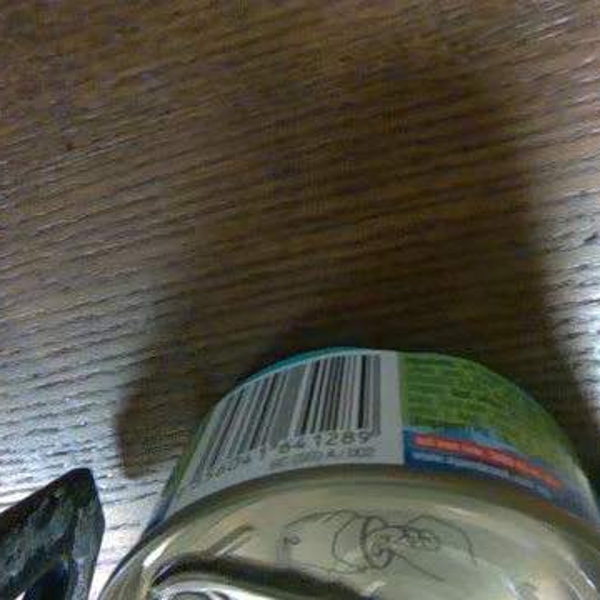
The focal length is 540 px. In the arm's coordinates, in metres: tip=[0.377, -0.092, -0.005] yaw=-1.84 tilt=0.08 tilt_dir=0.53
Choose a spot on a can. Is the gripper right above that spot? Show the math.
Can: at (379, 480)
Where the gripper would land: (350, 478)
Gap right in the picture: about 0.005 m
Gap up in the picture: about 0.026 m
Picture right, in the arm's axes = (cos(yaw), sin(yaw)) = (cos(-1.84), sin(-1.84)) = (-0.266, -0.964)
Picture up, in the arm's axes = (-sin(yaw), cos(yaw)) = (0.964, -0.266)
Move = gap right * picture right + gap up * picture up = 0.005 * (-0.266, -0.964) + 0.026 * (0.964, -0.266) = (0.024, -0.012) m
New position = tip + move = (0.377, -0.092) + (0.024, -0.012) = (0.401, -0.104) m
Length of the move = sqrt(0.024^2 + (-0.012)^2) = 0.027 m
Lined up (within 0.02 m)? 0.027 >= 0.02, so no
